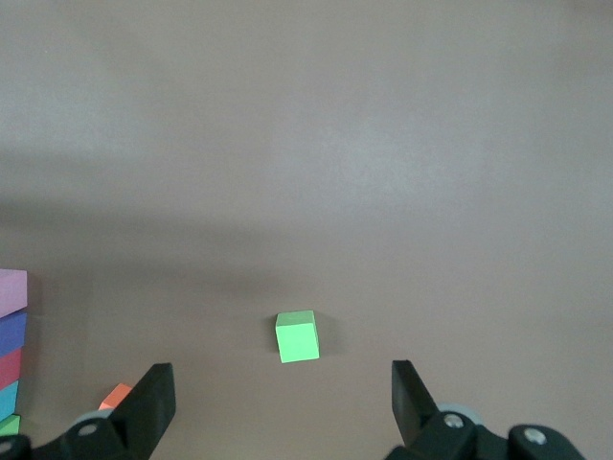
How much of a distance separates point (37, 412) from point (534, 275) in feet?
2.92

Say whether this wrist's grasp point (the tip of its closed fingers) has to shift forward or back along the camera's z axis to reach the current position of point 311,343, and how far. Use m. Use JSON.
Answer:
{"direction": "forward", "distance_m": 0.400}

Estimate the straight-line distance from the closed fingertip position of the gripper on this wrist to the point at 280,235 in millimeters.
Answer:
449

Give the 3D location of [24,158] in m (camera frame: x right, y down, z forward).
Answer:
(-0.460, -0.118, 0.593)

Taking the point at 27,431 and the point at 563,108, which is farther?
the point at 27,431

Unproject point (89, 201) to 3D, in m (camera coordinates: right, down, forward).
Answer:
(-0.359, -0.049, 0.602)

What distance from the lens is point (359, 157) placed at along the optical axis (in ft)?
1.94

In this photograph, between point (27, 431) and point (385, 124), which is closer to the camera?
point (385, 124)

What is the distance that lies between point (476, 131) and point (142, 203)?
55.0 cm

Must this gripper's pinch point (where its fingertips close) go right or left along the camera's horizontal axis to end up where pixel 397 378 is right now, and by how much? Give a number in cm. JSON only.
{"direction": "right", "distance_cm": 4.4}

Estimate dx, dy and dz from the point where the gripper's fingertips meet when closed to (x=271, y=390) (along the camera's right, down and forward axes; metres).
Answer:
(-0.054, 0.216, 0.477)

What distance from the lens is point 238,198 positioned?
1.972ft

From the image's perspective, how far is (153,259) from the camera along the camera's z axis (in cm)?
61.4

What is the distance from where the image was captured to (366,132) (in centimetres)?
58.7

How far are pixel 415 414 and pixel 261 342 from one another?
543 millimetres

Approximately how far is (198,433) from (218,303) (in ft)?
0.80

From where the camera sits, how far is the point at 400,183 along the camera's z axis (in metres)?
0.60

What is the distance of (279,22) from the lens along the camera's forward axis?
567 millimetres

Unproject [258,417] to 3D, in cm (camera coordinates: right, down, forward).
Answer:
(-8.9, 32.6, 64.7)

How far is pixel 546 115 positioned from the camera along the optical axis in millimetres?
580

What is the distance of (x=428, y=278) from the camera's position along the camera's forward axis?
0.61 metres

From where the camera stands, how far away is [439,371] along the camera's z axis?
635 mm

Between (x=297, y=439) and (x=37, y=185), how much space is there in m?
0.61

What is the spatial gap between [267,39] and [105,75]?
0.26m

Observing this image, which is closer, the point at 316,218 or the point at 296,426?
the point at 316,218
